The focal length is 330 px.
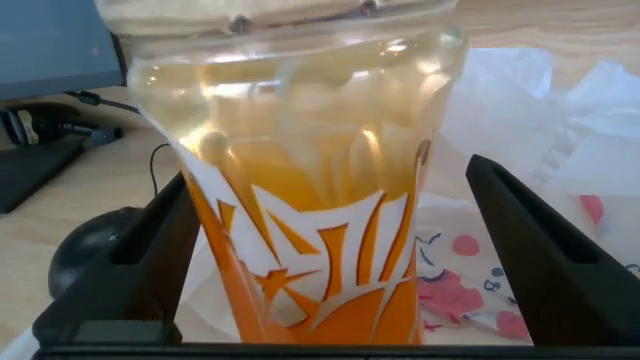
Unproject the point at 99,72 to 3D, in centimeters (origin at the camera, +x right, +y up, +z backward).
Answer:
(-22.0, 11.1, -32.7)

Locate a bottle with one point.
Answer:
(311,200)

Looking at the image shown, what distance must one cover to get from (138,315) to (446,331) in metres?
0.148

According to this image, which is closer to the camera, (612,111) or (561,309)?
(561,309)

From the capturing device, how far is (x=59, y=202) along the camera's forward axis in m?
0.344

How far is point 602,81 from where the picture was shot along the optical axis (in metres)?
0.159

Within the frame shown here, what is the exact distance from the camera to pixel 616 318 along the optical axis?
2.45 inches

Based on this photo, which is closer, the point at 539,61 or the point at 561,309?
the point at 561,309

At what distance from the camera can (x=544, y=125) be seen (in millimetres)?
152

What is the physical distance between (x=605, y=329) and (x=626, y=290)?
0.039 feet

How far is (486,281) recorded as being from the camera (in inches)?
7.30

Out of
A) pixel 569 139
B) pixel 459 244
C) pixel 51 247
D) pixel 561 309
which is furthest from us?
pixel 51 247

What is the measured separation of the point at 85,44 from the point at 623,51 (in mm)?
558

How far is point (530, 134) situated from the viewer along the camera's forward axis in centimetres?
14.9

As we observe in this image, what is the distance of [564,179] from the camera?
150 millimetres

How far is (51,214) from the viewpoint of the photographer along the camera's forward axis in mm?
324

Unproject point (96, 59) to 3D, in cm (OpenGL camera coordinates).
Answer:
(-22.1, 12.3, -32.4)

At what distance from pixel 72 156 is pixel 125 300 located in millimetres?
454
